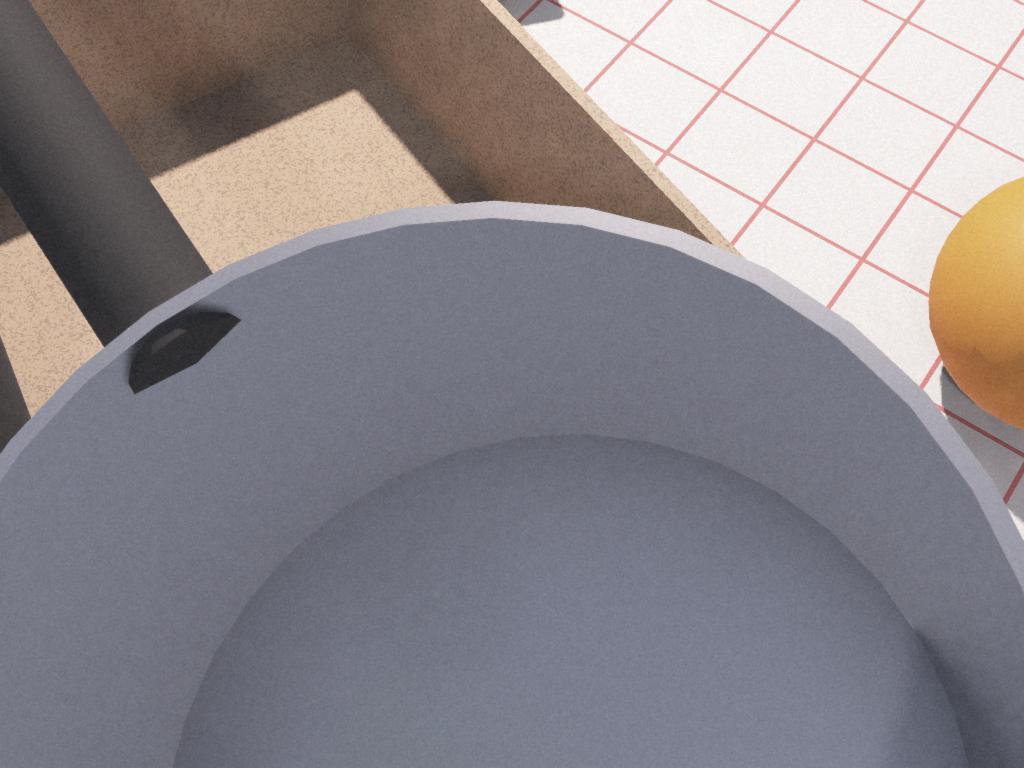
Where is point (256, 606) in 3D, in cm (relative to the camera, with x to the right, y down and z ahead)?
(-5.4, 4.7, 30.7)

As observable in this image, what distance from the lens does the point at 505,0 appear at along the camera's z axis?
526 mm

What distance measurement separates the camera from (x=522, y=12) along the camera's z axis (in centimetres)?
52.3

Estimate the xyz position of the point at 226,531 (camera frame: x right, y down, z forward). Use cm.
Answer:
(-5.6, 2.9, 28.6)

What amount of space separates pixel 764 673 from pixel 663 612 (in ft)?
0.075

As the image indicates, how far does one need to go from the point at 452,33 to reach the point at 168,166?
102mm

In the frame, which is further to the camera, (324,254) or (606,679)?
(606,679)

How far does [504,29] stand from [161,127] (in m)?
0.130

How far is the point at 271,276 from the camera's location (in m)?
0.233

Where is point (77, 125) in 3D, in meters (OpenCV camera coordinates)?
(-0.073, -0.043, 0.243)

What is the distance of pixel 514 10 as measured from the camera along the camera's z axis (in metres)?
0.523

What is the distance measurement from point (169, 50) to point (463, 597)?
239 millimetres

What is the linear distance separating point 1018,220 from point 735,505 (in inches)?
6.20

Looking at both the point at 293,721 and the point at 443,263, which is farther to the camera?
the point at 293,721

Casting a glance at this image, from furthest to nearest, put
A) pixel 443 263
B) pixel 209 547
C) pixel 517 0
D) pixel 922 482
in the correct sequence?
pixel 517 0, pixel 209 547, pixel 443 263, pixel 922 482

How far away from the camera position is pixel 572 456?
305 mm

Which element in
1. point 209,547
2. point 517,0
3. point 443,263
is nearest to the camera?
point 443,263

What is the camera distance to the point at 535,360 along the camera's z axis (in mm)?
273

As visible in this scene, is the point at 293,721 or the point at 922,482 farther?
the point at 293,721

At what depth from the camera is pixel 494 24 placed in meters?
0.412

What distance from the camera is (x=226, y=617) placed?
303 millimetres

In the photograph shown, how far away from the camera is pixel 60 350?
422 mm

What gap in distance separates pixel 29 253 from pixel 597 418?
224 mm
